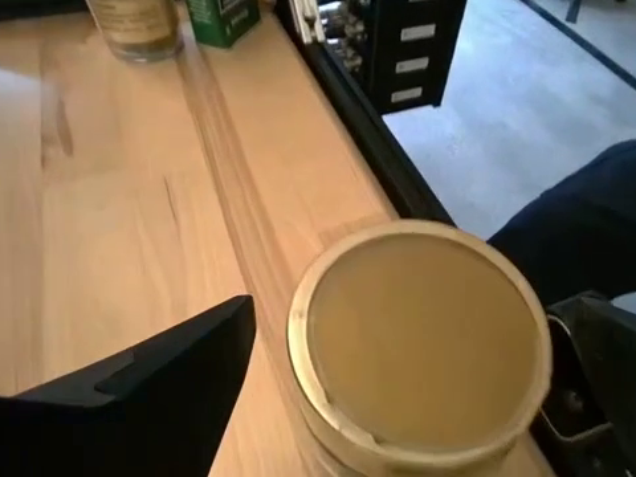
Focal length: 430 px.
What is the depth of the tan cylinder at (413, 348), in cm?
9.3
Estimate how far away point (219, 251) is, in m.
0.230
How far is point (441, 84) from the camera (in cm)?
57.4
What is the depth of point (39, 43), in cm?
33.2
